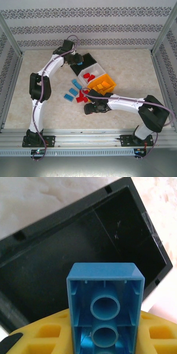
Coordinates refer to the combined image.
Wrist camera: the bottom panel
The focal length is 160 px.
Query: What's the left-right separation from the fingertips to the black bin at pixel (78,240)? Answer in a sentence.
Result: Lining my fingers up with the black bin at pixel (78,240) takes a sideways move of 3.5 cm left.
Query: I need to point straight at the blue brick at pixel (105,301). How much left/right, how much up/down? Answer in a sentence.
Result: To face the blue brick at pixel (105,301) head-on, the hand should translate 0.0 cm right and 2.0 cm up.
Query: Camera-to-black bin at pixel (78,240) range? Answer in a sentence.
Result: The black bin at pixel (78,240) has a depth from the camera of 20.8 cm.
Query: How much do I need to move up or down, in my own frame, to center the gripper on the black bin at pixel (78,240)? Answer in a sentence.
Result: In the tool frame, the up-or-down offset from the tool line to the black bin at pixel (78,240) is 0.6 cm up.
